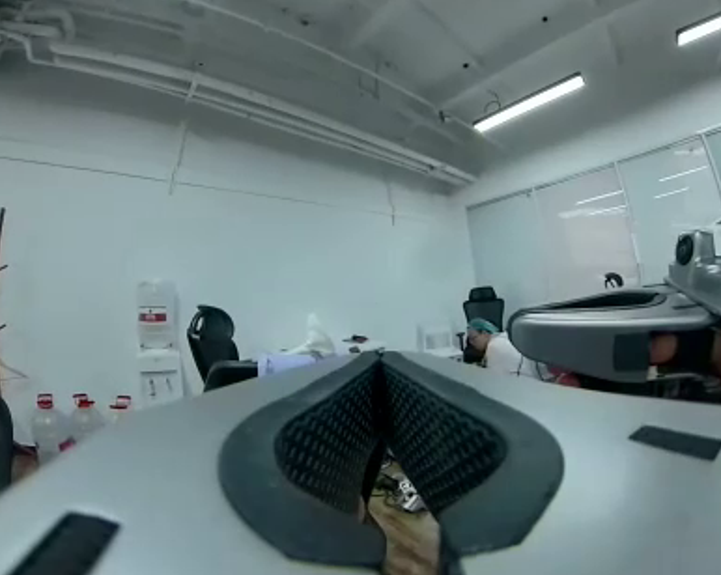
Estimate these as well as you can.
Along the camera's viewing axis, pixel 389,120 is 3.10 m out.
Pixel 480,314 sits 3.18 m from the camera.
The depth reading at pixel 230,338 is 1.29 m.
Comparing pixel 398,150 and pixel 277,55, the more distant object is pixel 398,150.
